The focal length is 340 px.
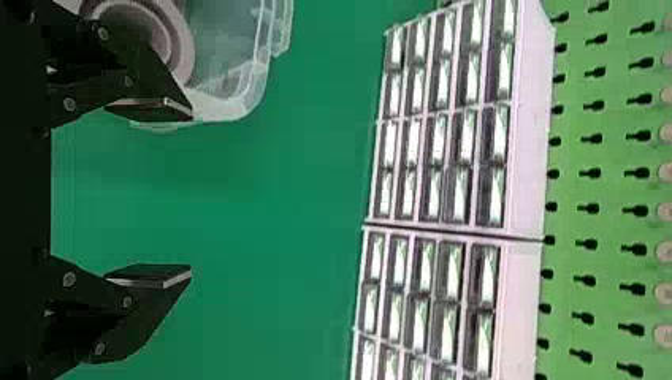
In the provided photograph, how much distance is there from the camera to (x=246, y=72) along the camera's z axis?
0.26 meters

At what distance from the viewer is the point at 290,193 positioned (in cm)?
45.3

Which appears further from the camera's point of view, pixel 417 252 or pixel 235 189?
pixel 417 252

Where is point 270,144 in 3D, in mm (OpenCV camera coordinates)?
(-84, -61, 430)

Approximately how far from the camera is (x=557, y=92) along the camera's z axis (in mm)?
523

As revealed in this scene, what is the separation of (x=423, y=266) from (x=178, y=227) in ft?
1.01

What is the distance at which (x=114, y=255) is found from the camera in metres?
0.31

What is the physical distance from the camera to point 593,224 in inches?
18.48

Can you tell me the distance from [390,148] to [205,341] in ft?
1.20

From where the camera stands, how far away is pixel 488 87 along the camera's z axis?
44.4cm

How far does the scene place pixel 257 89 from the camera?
0.837 feet

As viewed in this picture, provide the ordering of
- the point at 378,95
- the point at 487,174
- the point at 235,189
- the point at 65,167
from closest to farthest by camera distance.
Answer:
the point at 65,167 < the point at 235,189 < the point at 487,174 < the point at 378,95

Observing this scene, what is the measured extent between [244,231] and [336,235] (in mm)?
155

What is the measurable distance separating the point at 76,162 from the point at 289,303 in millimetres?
287

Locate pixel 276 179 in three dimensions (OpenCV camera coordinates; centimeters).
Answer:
(-7.8, -1.7, 43.8)

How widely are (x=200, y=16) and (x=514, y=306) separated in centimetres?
48.3

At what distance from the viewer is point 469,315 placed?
0.41m

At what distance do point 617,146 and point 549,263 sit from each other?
0.610ft

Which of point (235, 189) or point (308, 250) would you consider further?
point (308, 250)

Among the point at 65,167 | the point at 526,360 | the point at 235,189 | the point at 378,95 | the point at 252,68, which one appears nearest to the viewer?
the point at 252,68

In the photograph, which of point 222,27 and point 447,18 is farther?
point 447,18

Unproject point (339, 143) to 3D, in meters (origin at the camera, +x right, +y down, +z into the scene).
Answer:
(0.004, -0.075, 0.516)

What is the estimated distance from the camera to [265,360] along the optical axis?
16.88 inches
